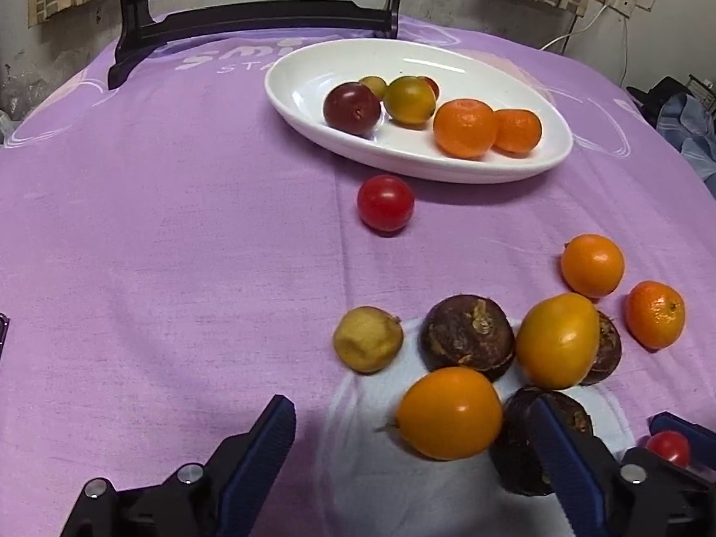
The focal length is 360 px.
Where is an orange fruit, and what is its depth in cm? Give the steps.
Position in the image: (450, 414)
Endpoints: (399, 435), (498, 395)
Span in the image = √((498 - 399)² + (435 - 395)²) = 107 px
Physical span ≈ 3.8 cm
Depth = focal length × physical span / span in the image = 360 × 3.8 / 107 = 12.8 cm
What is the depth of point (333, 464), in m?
0.13
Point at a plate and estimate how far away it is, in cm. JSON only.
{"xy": [312, 66], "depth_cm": 26.9}
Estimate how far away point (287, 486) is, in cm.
11.8
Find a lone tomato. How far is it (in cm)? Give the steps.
Position in the image: (385, 203)
Endpoints: (381, 234), (388, 175)
Span in the image = √((388 - 381)² + (234 - 175)²) = 59 px
Physical span ≈ 3.2 cm
Depth = focal length × physical span / span in the image = 360 × 3.2 / 59 = 19.5 cm
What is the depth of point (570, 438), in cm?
8.7
